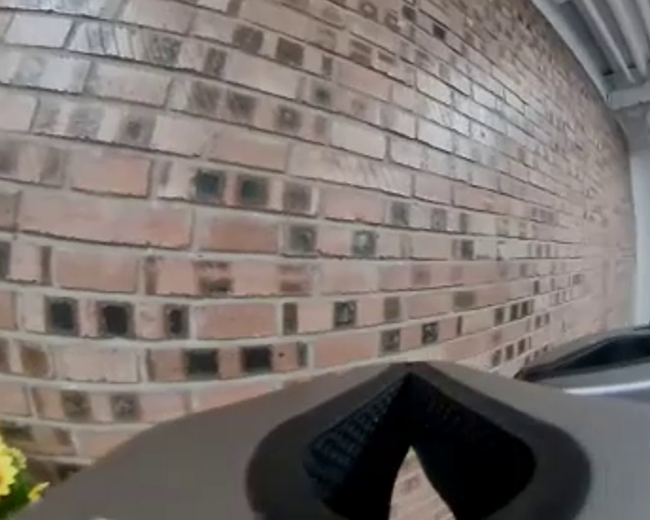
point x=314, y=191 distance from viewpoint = 43.9 cm
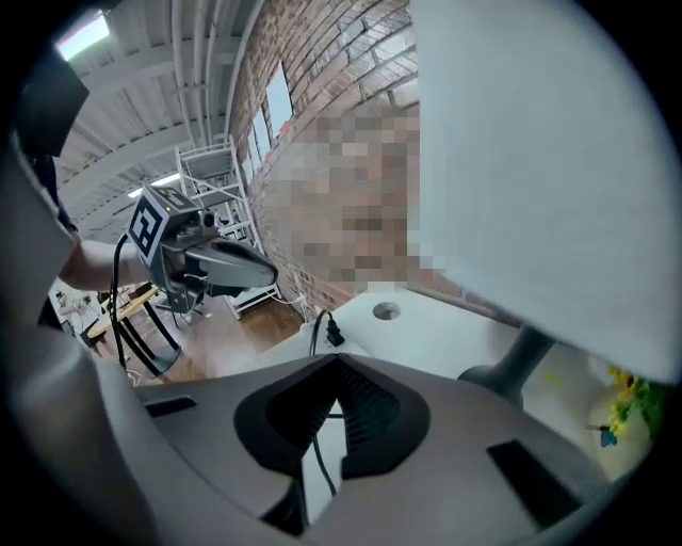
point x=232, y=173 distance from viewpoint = 192.3 cm
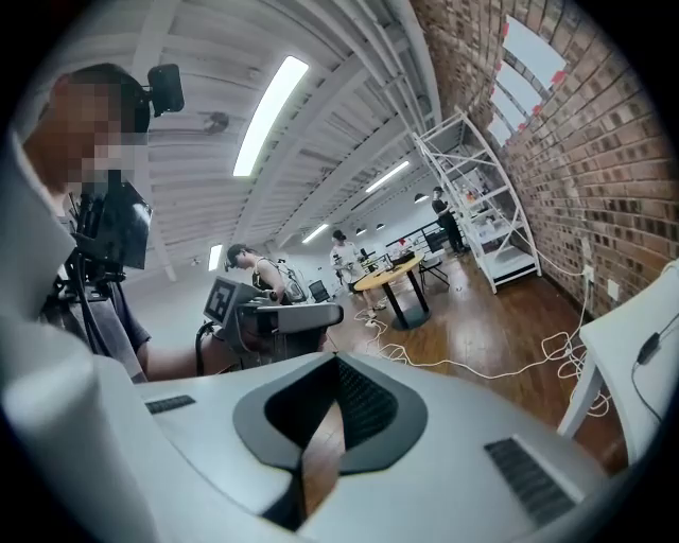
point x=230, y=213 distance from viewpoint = 264.5 cm
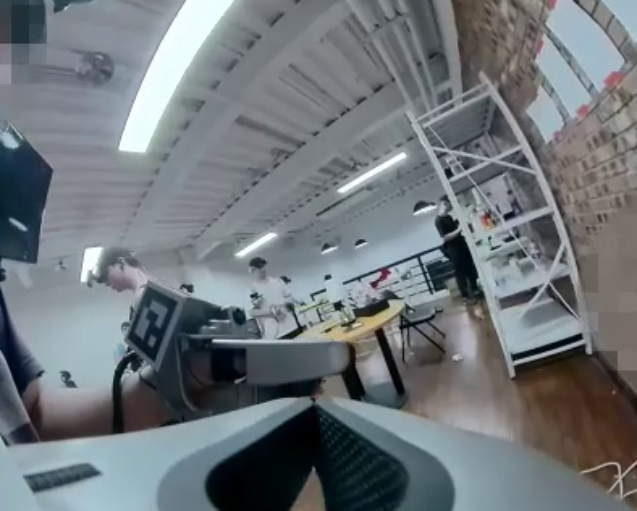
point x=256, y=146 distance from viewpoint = 280.0 cm
